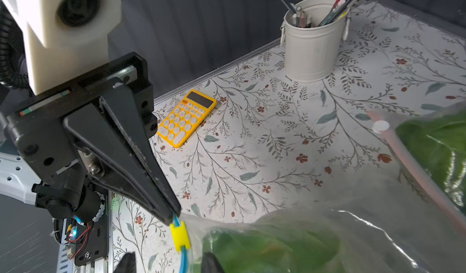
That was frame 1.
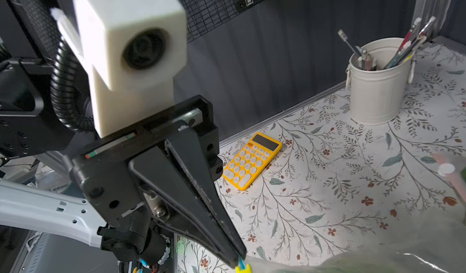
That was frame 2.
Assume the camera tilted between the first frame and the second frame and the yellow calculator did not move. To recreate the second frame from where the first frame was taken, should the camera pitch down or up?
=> up
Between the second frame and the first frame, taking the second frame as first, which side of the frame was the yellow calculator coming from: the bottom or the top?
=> the bottom
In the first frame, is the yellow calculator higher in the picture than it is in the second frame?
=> yes
